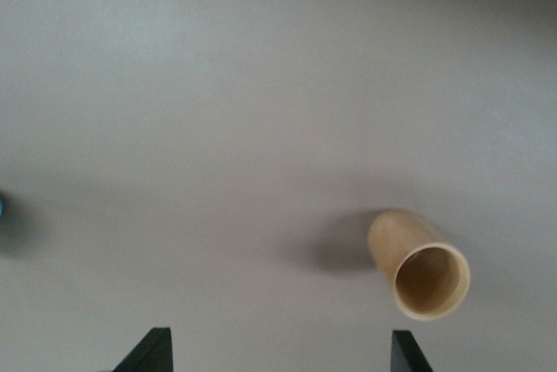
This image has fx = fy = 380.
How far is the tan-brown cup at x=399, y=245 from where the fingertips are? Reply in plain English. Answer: Straight-line range from the fingertips to the tan-brown cup at x=399, y=245: 245 mm.
